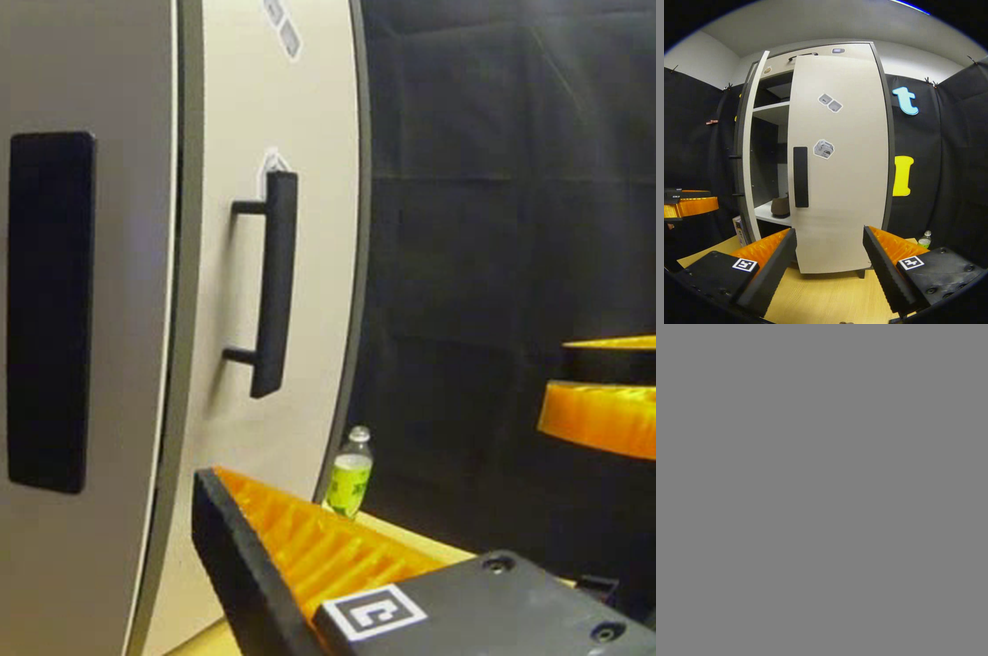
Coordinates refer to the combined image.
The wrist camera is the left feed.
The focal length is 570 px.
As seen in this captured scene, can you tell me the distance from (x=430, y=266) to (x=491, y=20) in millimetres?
622

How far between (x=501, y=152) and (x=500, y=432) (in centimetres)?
63.0

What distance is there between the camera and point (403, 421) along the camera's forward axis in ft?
4.129

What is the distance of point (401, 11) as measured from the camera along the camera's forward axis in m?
1.138

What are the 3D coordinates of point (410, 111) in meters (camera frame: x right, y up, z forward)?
(0.218, 0.511, 1.172)

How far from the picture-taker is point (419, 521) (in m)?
1.243

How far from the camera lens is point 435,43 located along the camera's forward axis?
112.5 cm

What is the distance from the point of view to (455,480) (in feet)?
3.957

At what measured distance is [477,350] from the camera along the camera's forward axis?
117.3cm

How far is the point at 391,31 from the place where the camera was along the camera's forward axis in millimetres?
1157

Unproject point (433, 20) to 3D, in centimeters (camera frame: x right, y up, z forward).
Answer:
(31.8, 74.0, 111.6)

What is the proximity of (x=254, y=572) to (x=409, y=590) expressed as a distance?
0.033 m

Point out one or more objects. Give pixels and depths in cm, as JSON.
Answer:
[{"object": "bottle", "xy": [348, 470], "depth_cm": 88.6}]

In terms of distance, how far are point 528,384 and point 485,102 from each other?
0.642 meters

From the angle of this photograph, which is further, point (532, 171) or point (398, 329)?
point (398, 329)

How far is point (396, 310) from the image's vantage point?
1.244 meters

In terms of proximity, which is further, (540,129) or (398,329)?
(398,329)
